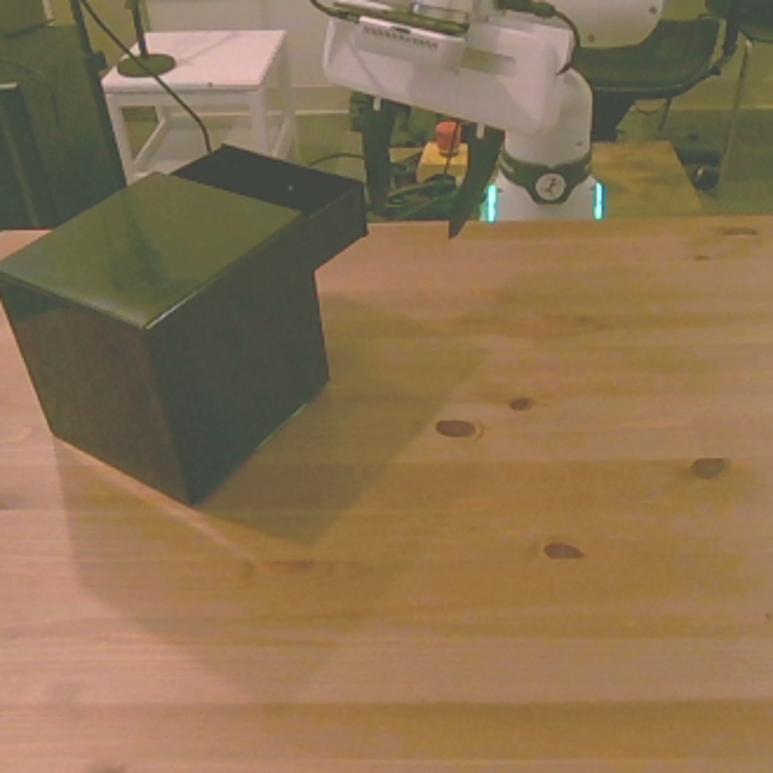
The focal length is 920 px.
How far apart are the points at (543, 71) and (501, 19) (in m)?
0.059
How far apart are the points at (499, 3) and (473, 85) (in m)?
0.061
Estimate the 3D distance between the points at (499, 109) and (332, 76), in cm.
15.2
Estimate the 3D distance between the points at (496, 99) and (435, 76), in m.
0.054
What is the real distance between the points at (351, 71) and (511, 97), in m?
0.142
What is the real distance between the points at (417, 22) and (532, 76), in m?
0.098
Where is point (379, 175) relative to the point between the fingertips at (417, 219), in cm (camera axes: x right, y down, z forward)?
-3.1, -3.7, 0.1
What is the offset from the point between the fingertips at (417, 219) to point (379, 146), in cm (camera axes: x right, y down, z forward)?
-3.1, -5.9, -1.2
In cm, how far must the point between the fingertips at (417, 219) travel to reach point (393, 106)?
9.4
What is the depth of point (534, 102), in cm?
66.8
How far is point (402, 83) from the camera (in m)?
0.720
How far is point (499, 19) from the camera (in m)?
0.695
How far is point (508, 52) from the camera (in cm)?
66.9
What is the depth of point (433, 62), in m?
0.702
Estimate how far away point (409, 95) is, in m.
0.719
